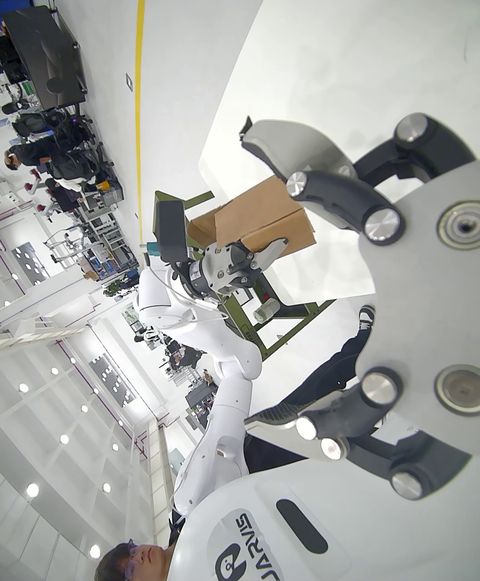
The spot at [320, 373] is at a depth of 3 ft.
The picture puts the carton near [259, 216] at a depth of 1 ft.
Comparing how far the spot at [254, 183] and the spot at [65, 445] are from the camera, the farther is the spot at [65, 445].
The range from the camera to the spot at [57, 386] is 18 ft.
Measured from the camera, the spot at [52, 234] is 19 ft away.
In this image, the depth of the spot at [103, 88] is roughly 8 ft.
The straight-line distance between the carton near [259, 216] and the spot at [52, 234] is 25 ft.
